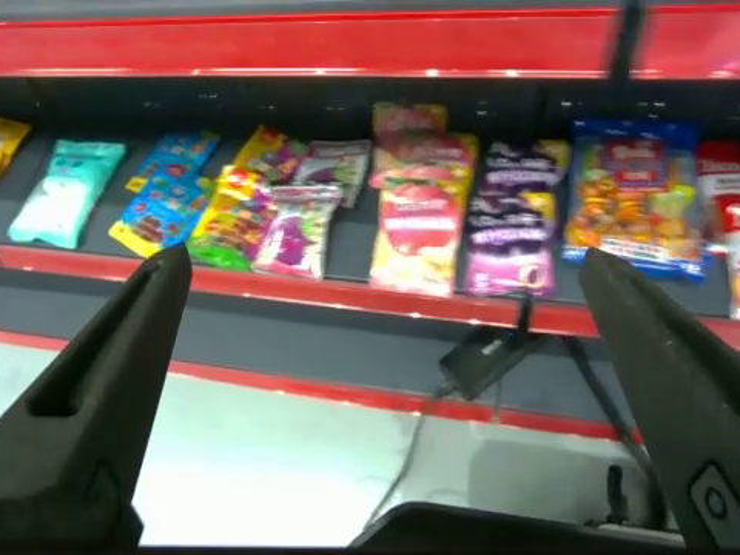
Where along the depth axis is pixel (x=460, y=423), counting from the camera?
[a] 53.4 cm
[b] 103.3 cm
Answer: [b]
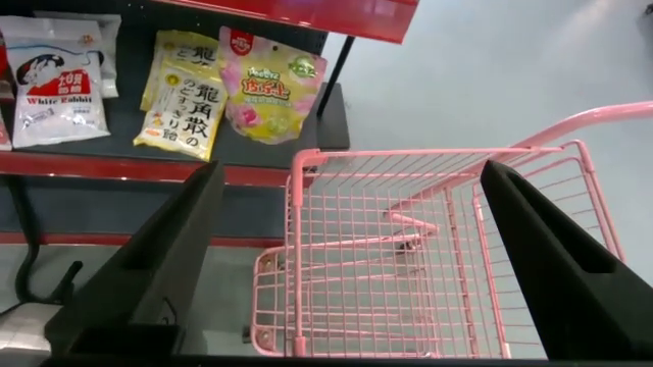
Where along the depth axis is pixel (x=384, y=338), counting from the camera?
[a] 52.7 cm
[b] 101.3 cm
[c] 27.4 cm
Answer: [b]
